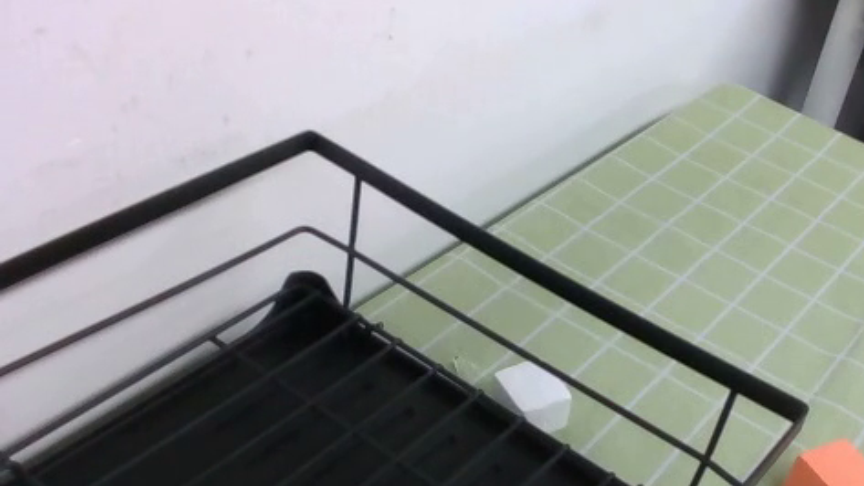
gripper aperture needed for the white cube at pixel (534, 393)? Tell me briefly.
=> Roughly 48 mm.
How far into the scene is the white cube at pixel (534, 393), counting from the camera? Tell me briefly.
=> Close to 607 mm.
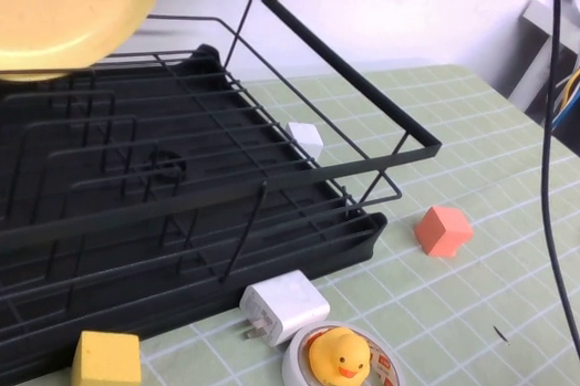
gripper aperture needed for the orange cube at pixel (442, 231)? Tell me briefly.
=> Roughly 57 mm.
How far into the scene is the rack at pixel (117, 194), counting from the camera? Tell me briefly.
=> Close to 553 mm.
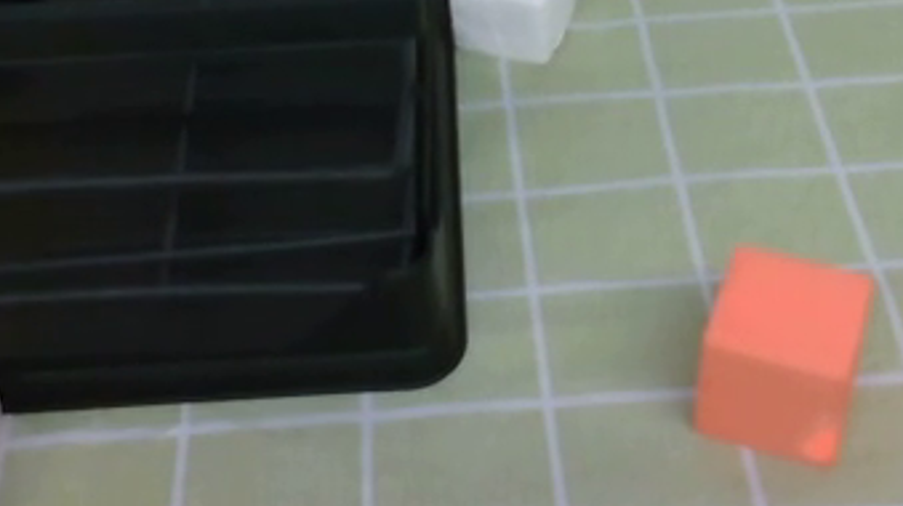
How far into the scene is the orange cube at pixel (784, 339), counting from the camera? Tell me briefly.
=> Close to 385 mm.
